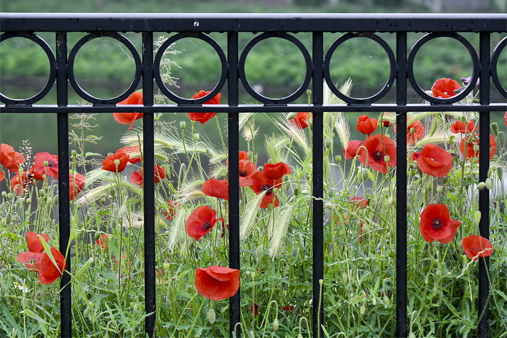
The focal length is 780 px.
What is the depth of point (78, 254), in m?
1.431
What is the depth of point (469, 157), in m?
1.311
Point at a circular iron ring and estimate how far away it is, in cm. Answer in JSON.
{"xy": [266, 98], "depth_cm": 117.8}
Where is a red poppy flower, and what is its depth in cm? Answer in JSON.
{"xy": [217, 282], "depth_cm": 116.9}
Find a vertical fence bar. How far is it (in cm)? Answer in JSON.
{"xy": [401, 189], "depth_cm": 123.8}
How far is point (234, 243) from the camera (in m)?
1.218
